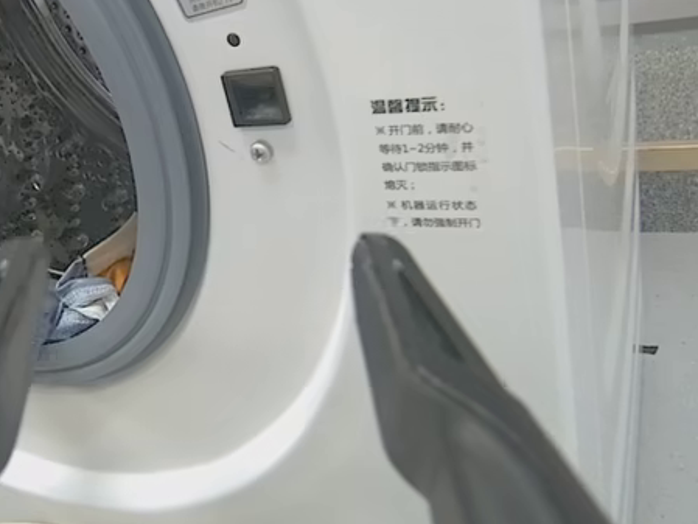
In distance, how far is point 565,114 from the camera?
0.245 m

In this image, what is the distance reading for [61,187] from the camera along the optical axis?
574 millimetres

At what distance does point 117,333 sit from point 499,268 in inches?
8.16

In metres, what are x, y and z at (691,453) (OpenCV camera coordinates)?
(0.276, 0.154, 0.718)

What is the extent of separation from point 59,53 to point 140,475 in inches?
16.63

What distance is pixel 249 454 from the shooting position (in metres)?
0.383

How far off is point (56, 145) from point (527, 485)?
25.18 inches

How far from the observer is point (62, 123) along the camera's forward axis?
66.9 centimetres

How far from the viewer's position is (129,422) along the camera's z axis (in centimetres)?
42.5

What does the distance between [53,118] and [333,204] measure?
480mm

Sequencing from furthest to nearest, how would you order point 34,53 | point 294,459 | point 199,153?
point 34,53 > point 294,459 > point 199,153

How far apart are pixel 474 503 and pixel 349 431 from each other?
10.32 inches

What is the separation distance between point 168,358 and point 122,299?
40mm

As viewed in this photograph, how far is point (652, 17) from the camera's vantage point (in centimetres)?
107.0

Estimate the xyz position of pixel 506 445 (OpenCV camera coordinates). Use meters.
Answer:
(0.014, 0.016, 0.076)

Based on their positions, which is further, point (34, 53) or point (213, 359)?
point (34, 53)

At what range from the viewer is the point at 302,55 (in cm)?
25.5

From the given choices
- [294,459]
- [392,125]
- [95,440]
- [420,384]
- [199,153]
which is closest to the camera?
[420,384]

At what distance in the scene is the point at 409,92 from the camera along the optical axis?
0.234 metres

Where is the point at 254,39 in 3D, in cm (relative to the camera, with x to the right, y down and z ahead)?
(-3.3, -7.7, 25.8)

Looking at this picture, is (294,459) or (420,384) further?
(294,459)

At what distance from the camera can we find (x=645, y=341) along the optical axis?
32.20 inches

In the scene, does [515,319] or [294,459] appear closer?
[515,319]
